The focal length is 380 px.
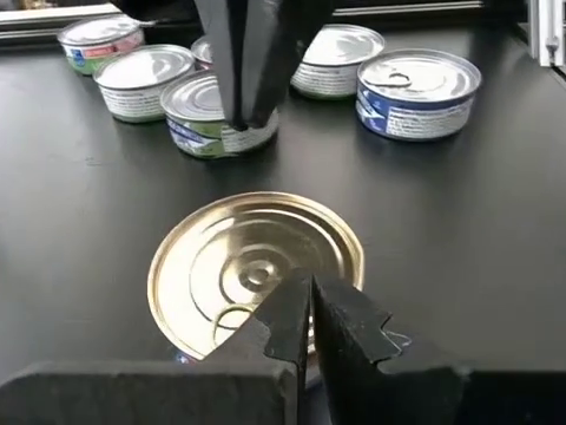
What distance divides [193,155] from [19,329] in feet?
0.496

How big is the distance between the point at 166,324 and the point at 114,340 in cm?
5.9

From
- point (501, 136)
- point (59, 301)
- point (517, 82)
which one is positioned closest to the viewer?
point (59, 301)

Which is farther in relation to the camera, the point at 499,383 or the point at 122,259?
the point at 122,259

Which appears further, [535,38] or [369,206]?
[535,38]

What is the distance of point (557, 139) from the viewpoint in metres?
0.268

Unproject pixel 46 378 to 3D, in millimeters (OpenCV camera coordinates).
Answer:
(-22, 15, 34)

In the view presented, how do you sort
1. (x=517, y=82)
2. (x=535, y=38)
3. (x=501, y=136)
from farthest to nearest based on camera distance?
(x=535, y=38)
(x=517, y=82)
(x=501, y=136)

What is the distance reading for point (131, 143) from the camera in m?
0.298

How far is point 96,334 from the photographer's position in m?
0.182

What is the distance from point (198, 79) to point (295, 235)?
7.62 inches

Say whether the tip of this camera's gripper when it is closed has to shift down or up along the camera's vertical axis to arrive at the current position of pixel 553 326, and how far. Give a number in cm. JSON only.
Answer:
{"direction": "down", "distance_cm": 3.1}

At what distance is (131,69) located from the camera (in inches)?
12.91

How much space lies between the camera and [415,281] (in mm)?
192

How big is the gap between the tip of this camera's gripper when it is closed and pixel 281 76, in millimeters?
82

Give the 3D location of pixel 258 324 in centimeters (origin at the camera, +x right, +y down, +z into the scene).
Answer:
(-0.5, 2.1, 7.0)

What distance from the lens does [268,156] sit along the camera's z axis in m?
0.274

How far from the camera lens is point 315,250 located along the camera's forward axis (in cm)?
15.0

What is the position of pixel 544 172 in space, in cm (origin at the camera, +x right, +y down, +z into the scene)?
(16.5, -2.5, 24.3)

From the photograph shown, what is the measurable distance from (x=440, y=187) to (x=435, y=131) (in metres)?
0.050

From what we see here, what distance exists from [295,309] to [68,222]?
0.214 meters

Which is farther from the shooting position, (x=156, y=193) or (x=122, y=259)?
(x=156, y=193)

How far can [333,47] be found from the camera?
1.062 ft

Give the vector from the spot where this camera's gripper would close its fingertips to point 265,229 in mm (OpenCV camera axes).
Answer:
(-15, -13, 49)

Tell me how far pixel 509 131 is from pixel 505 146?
0.021 meters

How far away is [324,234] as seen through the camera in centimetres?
15.3

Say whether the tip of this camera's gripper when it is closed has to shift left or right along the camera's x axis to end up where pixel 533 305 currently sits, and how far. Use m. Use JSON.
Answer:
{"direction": "right", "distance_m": 0.109}
